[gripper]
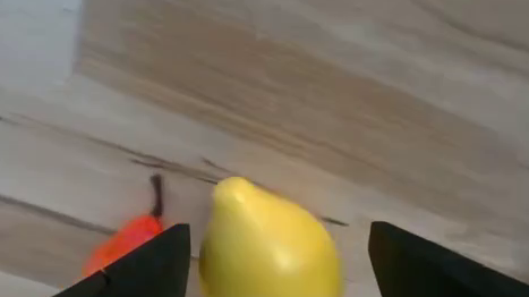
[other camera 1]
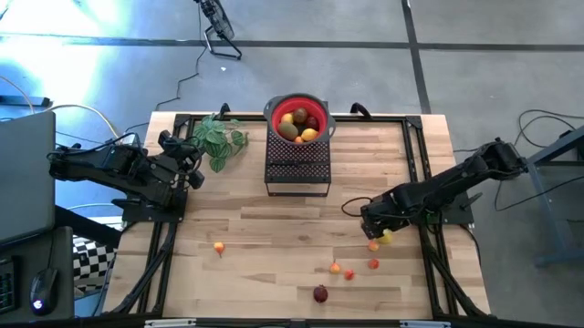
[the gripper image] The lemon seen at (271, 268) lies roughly 1.1 cm from the fingertips.
